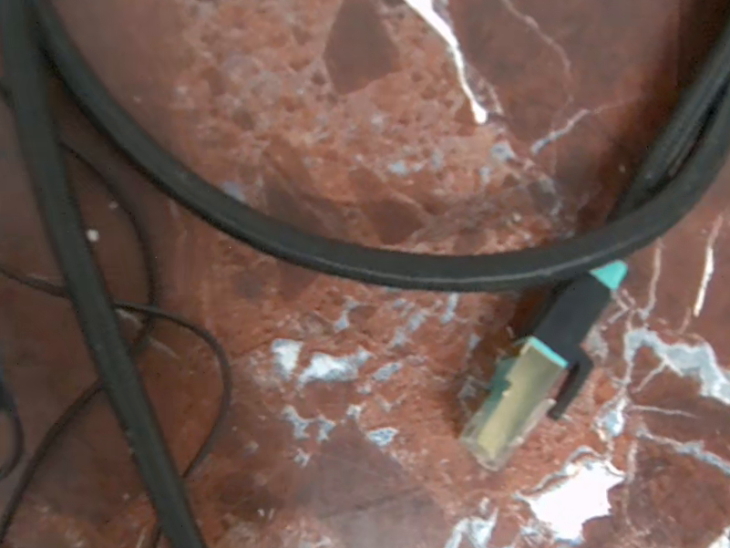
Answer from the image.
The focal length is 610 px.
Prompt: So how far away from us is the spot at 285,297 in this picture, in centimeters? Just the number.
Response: 12.0

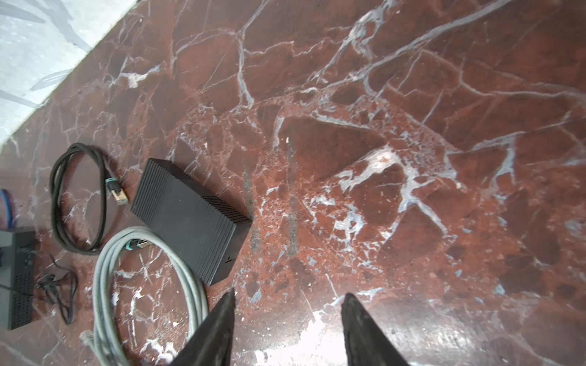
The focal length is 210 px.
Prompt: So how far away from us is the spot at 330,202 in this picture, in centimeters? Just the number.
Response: 18.6

